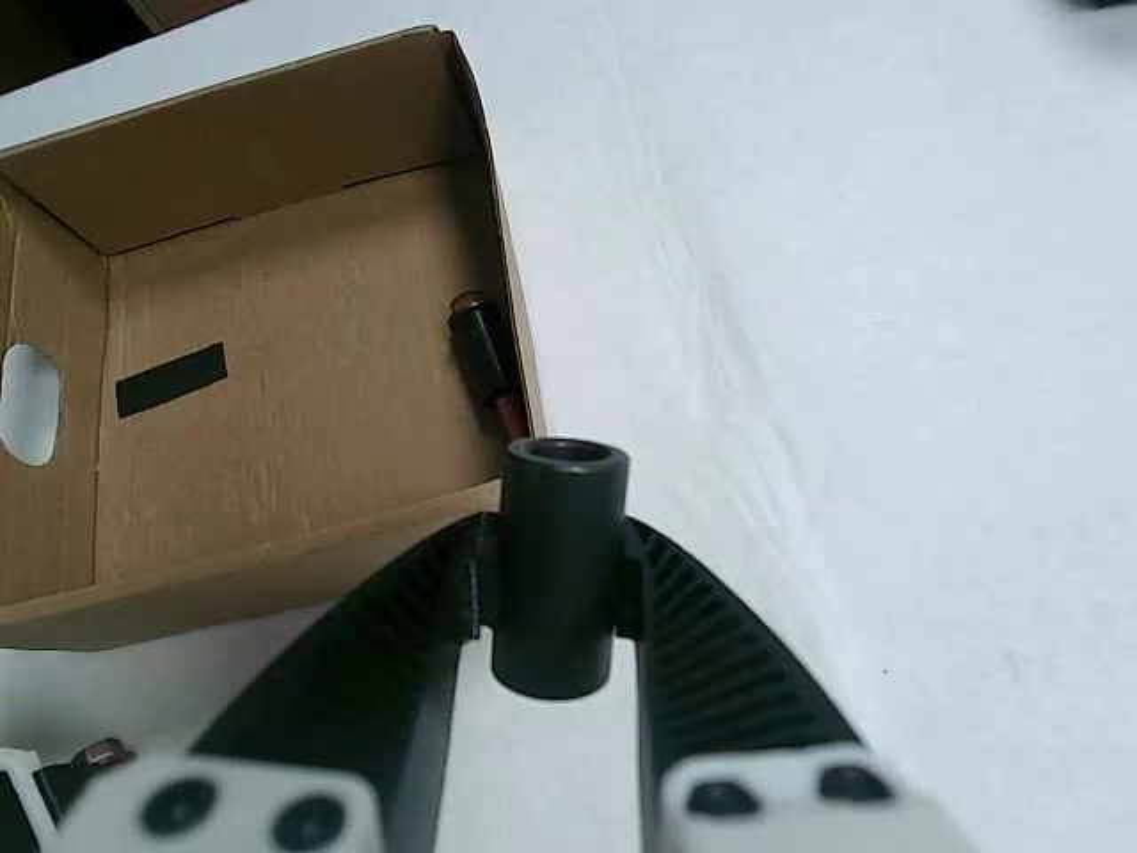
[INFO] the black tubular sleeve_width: 19 millimeters.
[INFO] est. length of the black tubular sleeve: 44 millimeters.
